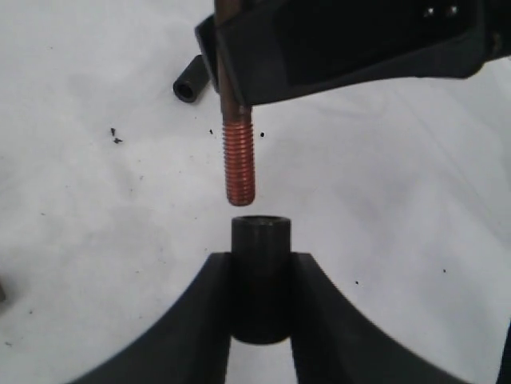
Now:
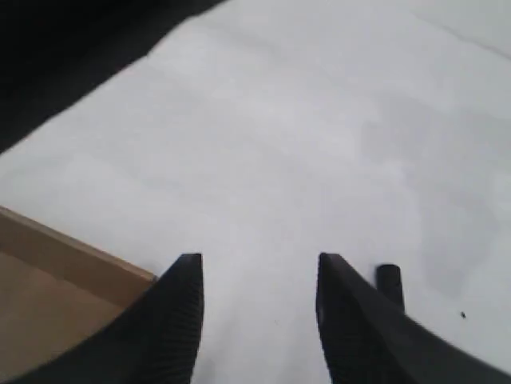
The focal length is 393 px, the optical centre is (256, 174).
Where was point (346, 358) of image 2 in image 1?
on the gripper
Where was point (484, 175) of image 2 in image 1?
[360, 88]
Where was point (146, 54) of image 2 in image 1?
out of view
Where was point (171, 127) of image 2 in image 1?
out of view
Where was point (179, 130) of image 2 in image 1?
out of view
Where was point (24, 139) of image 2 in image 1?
out of view
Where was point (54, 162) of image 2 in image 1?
out of view
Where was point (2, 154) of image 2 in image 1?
out of view
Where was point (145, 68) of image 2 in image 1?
out of view
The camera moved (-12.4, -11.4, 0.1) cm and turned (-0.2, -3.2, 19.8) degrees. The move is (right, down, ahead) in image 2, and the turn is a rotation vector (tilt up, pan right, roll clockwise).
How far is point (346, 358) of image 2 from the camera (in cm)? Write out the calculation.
In image 1: it moves with the camera, so can't triangulate
Depth ≈ 8.8 cm
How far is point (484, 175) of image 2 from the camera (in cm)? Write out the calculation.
In image 1: (360, 88)
Lens distortion: small
Corrected for the turn = (360, 88) rotated by (0.2, 3.2, -19.8) degrees = (347, 51)
Disparity in x = 347 - 484 = -137 px
Pixels from centre = 347 - 256 = 91 px
Depth = (focal length × move right - pixels from centre × move ahead) / disparity = (393 × (-12.4) - 91 × 0.1) / (-137) = (-4873.2 - 9.1) / (-137) = -4882.3 / (-137) = 35.6 cm
